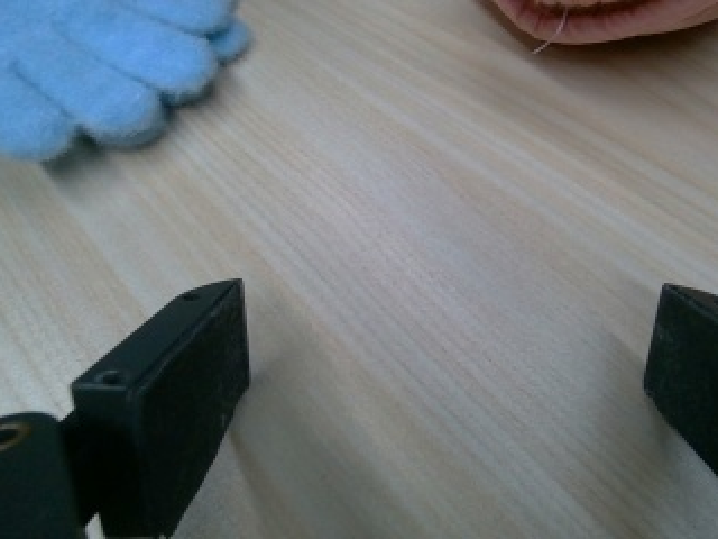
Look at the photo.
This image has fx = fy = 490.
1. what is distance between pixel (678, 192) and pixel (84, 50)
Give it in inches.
My estimate is 6.7 in.
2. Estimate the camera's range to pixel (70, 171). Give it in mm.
Pixel (70, 171) sits about 137 mm away.
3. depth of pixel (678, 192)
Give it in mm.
Estimated at 121 mm.
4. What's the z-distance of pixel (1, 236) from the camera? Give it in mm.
128 mm or so.
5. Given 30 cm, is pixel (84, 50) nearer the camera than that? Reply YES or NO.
YES
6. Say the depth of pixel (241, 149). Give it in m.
It's roughly 0.137 m from the lens.
